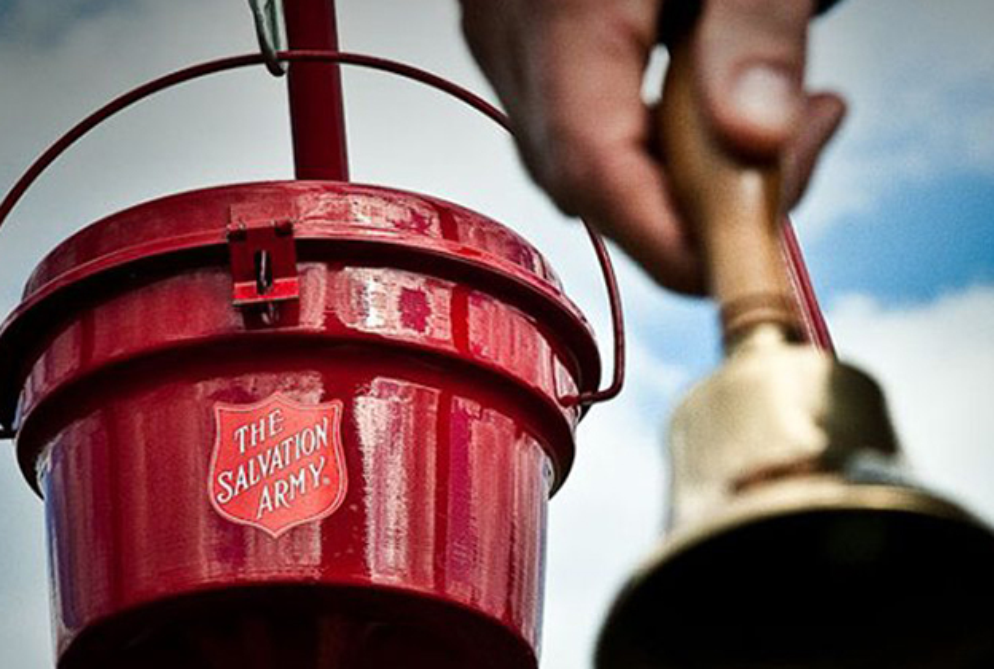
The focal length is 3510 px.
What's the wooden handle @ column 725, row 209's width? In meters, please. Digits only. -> 0.026
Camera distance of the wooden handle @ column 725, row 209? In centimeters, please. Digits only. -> 96.1
